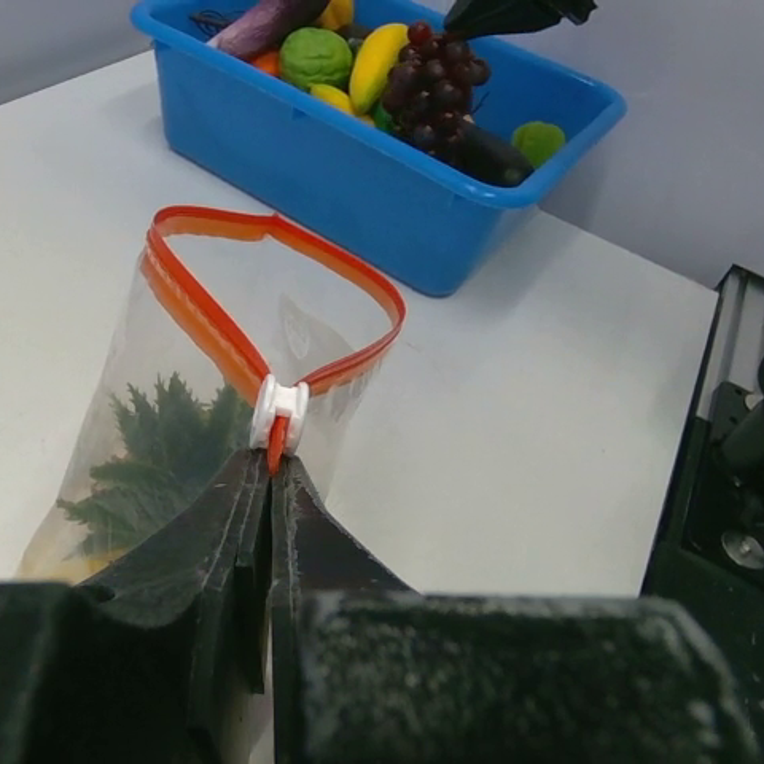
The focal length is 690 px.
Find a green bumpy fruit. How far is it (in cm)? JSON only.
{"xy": [315, 48], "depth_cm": 64.3}
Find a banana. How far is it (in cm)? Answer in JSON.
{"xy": [385, 40], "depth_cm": 64.4}
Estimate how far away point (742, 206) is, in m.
0.68
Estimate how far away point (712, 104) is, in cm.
64.0
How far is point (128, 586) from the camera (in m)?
0.08
